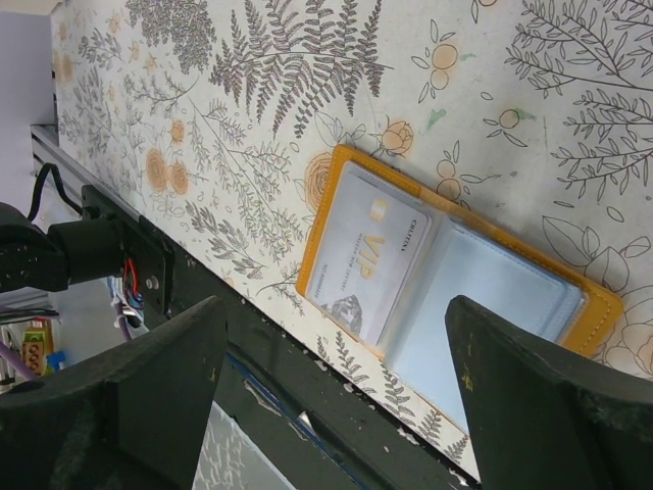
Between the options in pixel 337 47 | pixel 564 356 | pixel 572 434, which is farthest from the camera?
pixel 337 47

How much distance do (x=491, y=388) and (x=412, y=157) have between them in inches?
5.55

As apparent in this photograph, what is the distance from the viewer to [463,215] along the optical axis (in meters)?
0.204

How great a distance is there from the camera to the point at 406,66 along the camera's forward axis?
8.43 inches

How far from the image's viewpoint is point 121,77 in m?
0.421

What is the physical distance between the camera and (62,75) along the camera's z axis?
52.7 cm

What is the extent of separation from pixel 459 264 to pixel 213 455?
345mm

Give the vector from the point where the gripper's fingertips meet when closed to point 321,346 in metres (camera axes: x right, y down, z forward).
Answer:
(-0.006, 0.048, 0.145)

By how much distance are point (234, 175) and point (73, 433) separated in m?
0.275

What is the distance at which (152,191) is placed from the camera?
1.378 feet

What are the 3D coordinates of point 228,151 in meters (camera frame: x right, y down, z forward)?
(-0.072, -0.068, 0.327)

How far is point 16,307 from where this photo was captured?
0.719 metres

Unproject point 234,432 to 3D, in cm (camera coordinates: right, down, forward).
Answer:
(-8.2, 16.7, 39.2)

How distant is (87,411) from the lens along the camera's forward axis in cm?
6.8

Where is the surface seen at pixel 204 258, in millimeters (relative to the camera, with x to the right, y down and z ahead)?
(-103, 12, 377)

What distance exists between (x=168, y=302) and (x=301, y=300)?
191 mm

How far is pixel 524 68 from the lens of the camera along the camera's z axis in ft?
0.584

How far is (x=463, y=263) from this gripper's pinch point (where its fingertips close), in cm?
7.9

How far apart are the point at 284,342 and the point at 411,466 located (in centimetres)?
11.9

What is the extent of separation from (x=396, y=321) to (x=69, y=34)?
48.9cm

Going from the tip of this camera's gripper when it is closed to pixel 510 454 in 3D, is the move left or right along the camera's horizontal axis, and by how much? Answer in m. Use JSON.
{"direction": "right", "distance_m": 0.036}

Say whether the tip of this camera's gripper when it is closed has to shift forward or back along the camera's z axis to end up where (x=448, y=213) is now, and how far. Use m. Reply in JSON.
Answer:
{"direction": "forward", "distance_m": 0.058}

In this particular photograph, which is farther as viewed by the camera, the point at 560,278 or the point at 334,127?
the point at 334,127

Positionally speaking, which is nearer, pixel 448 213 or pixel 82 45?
pixel 448 213

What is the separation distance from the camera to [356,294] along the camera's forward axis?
24.9cm

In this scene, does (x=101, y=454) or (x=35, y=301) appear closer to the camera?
(x=101, y=454)

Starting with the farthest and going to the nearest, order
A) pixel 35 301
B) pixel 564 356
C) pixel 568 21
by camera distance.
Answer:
pixel 35 301 > pixel 568 21 > pixel 564 356
